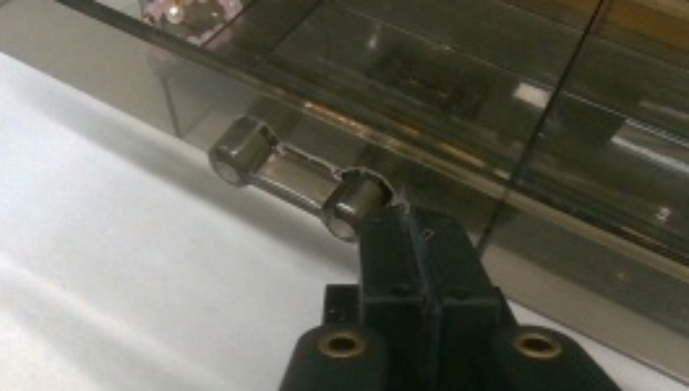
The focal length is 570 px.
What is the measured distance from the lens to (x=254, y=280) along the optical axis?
0.186 metres

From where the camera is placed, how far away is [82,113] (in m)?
0.229

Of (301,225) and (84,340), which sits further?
(301,225)

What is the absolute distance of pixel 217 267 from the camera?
18.8 centimetres

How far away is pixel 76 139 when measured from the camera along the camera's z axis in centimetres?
22.0

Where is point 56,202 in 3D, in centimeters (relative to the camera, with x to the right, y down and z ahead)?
(-10.2, 0.2, 20.0)

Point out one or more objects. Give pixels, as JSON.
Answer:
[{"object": "pale bead bracelet", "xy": [189, 6]}, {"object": "clear bar handle", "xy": [301, 175]}]

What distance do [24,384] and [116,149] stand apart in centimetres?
9.3

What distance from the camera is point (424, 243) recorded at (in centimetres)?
9.1

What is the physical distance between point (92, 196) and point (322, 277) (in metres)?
0.088

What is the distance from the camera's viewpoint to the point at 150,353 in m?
0.167

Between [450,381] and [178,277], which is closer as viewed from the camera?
[450,381]

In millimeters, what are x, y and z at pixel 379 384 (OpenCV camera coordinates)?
(4, 22, 63)

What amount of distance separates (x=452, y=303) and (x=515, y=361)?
0.45 inches

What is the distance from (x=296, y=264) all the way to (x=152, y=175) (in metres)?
0.066

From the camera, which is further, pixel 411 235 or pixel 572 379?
pixel 411 235

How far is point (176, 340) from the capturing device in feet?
0.560

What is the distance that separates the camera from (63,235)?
0.629ft
